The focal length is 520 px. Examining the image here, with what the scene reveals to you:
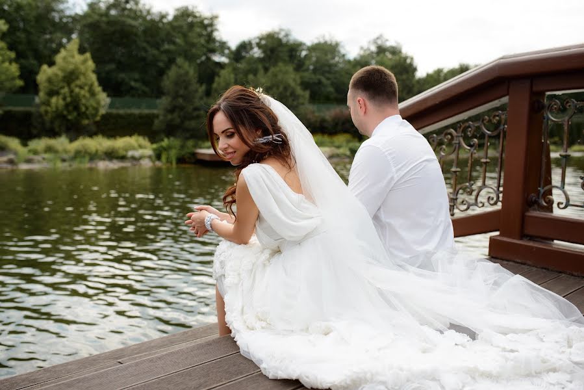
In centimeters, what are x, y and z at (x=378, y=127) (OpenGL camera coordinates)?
(49, 38, -294)

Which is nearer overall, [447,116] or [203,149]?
[447,116]

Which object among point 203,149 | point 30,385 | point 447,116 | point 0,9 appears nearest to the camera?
point 30,385

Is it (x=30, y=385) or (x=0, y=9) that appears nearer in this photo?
(x=30, y=385)

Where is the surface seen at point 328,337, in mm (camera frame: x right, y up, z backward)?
(155, -606, -2203)

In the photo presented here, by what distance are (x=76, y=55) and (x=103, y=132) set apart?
6196mm

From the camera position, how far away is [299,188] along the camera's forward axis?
2.71m

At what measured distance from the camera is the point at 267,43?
1802 inches

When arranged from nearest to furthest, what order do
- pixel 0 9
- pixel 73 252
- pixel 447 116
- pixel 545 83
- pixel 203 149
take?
1. pixel 545 83
2. pixel 447 116
3. pixel 73 252
4. pixel 203 149
5. pixel 0 9

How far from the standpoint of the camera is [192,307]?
554cm

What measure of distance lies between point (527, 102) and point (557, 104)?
18 cm

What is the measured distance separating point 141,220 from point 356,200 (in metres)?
7.91

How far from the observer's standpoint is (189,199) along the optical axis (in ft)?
41.3

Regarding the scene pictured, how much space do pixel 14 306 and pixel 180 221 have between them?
4.62 meters

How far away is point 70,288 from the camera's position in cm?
599

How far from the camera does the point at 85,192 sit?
526 inches

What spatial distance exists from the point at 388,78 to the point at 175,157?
73.4 ft

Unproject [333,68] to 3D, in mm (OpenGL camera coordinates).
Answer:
(4139, 12578, -51375)

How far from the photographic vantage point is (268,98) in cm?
283

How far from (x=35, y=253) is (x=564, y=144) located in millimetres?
6804

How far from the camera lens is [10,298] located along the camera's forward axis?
5613 millimetres

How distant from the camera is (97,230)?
892 centimetres

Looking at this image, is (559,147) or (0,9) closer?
(559,147)
